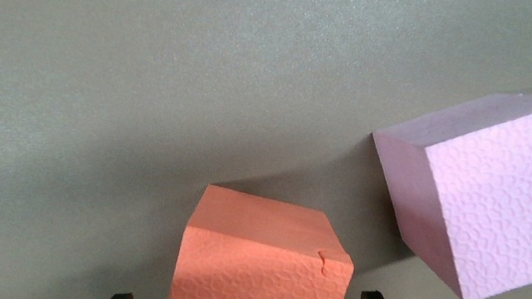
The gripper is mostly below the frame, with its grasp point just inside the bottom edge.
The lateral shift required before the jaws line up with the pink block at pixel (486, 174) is 8.1 cm to the right.
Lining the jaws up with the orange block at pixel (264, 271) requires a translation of 0.7 cm to the right and 2.6 cm up.
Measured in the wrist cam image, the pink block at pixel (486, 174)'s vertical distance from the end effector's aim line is 5.8 cm up.
